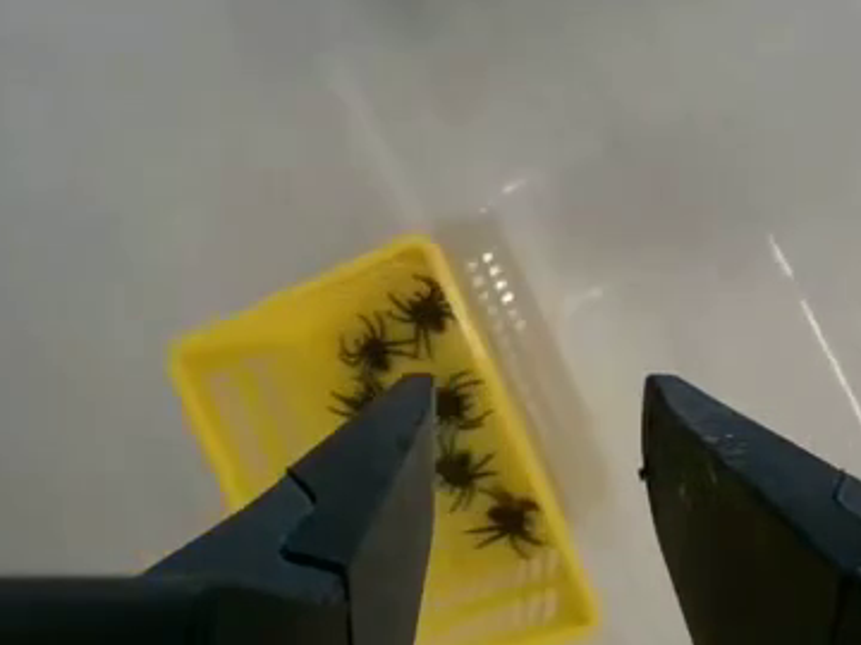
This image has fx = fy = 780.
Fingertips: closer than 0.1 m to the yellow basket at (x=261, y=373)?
No.
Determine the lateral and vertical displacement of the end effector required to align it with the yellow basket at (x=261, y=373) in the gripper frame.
0.103 m left and 0.092 m down.
